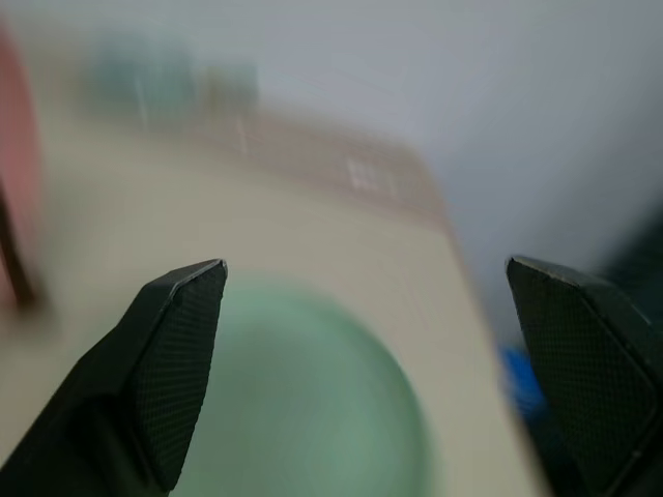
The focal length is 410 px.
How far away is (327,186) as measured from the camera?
46.7cm

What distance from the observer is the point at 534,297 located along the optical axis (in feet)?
0.29

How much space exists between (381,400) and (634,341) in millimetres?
199

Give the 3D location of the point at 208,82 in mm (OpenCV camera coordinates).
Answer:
(-156, -221, 535)

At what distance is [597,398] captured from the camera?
0.07 metres

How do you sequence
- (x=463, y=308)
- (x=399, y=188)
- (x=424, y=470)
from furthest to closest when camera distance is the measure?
1. (x=399, y=188)
2. (x=463, y=308)
3. (x=424, y=470)

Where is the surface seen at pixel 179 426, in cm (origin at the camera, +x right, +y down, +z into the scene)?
(-2.6, 3.2, 7.3)

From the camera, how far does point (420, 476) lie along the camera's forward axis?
0.21 m

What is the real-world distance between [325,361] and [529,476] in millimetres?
135

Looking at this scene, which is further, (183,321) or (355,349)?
(355,349)

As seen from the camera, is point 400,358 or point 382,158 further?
point 382,158

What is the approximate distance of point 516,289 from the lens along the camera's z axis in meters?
0.10

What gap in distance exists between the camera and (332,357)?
26.3 centimetres

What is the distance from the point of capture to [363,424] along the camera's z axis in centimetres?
23.1

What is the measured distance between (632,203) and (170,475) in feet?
3.30

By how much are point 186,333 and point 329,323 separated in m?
0.20

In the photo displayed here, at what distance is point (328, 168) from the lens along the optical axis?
504mm
